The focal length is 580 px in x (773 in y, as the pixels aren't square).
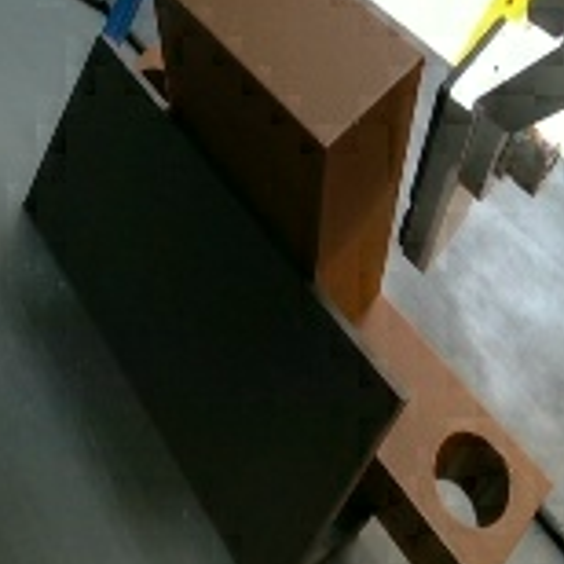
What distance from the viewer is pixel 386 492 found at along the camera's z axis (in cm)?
16.0

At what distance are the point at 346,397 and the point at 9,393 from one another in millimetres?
73

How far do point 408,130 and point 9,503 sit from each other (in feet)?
0.332

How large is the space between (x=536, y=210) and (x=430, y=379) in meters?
0.287

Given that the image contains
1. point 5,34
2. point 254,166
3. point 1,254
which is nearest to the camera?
point 254,166

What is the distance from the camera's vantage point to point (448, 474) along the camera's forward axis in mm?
180

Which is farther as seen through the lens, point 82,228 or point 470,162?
point 82,228

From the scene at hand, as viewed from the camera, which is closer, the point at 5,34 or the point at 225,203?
the point at 225,203

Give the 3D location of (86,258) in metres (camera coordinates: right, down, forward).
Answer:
(-0.057, -0.005, 0.166)

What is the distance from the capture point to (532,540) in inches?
11.60

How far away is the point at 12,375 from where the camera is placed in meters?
0.127

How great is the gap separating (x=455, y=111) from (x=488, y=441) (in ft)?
0.273

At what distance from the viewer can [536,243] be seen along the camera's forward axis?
0.398 meters

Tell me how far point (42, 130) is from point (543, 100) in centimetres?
19.8

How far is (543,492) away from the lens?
0.154 metres

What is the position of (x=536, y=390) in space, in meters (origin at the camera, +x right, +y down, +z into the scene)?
(0.151, 0.047, 0.350)

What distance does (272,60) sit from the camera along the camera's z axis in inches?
4.65

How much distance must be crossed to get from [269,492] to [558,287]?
31.1 cm

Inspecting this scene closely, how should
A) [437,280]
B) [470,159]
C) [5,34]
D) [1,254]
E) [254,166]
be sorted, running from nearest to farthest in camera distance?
[470,159] → [254,166] → [1,254] → [5,34] → [437,280]

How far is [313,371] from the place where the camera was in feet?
0.431

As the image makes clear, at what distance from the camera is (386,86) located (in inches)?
4.54

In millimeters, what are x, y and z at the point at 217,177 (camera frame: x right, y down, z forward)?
(-16, -20, 145)

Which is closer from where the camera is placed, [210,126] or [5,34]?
[210,126]
